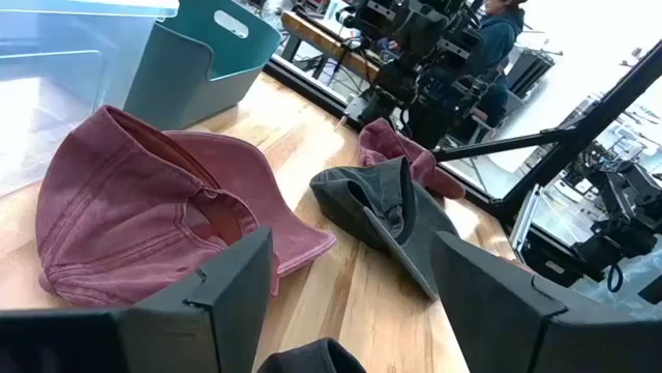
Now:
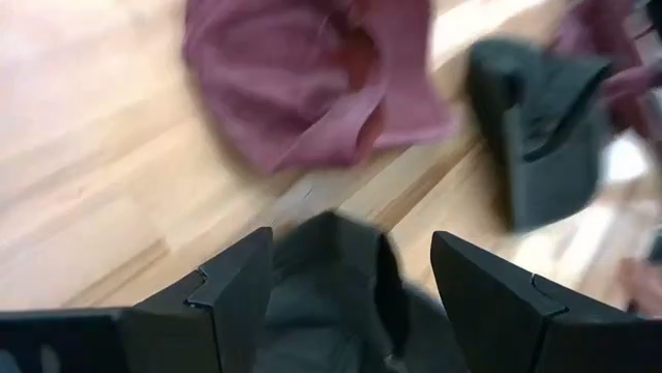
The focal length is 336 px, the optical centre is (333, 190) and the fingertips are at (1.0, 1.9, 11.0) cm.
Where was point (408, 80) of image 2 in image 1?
[279, 222]
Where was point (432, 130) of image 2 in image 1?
[319, 244]
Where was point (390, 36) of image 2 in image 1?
[246, 198]
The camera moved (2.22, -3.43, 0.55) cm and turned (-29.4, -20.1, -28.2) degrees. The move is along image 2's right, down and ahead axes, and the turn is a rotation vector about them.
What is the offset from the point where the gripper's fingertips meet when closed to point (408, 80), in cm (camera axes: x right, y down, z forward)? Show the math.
Same point in image 1: (279, 222)
Lens distortion: small
Corrected for the turn = (279, 222) rotated by (29.4, 20.1, 28.2) degrees = (433, 44)
Disparity in y = 44 - 80 = -36 px
Pixels from centre = 44 - 190 = -146 px
Depth = (focal length · move down - pixels from centre · move ahead) / disparity = (336 · (-3.43) - (-146) · 0.55) / (-36) = (-1152.48 - (-80.3)) / (-36) = -1072.18 / (-36) = 29.8 cm
Right of the camera = (x - centre x) · depth / focal length = (408 - 333) · 29.8 / 336 = 6.7 cm
Down from the camera = (y - centre y) · depth / focal length = (80 - 190) · 29.8 / 336 = -9.8 cm
Offset = (right, down, depth) - fingertips = (6.7, -9.8, 29.8) - (1.0, 1.9, 11.0) = (5.7, -11.7, 18.8) cm
Between the fingers? no
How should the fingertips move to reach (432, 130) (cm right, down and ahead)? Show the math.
Same point in image 1: (319, 244)
Lens distortion: small
Corrected for the turn = (319, 244) rotated by (29.4, 20.1, 28.2) degrees = (459, 87)
Disparity in y = 87 - 130 = -43 px
Pixels from centre = 87 - 190 = -103 px
Depth = (focal length · move down - pixels from centre · move ahead) / disparity = (336 · (-3.43) - (-103) · 0.55) / (-43) = (-1152.48 - (-56.65)) / (-43) = -1095.83 / (-43) = 25.5 cm
Right of the camera = (x - centre x) · depth / focal length = (432 - 333) · 25.5 / 336 = 7.5 cm
Down from the camera = (y - centre y) · depth / focal length = (130 - 190) · 25.5 / 336 = -4.6 cm
Offset = (right, down, depth) - fingertips = (7.5, -4.6, 25.5) - (1.0, 1.9, 11.0) = (6.5, -6.5, 14.5) cm
Between the fingers? no
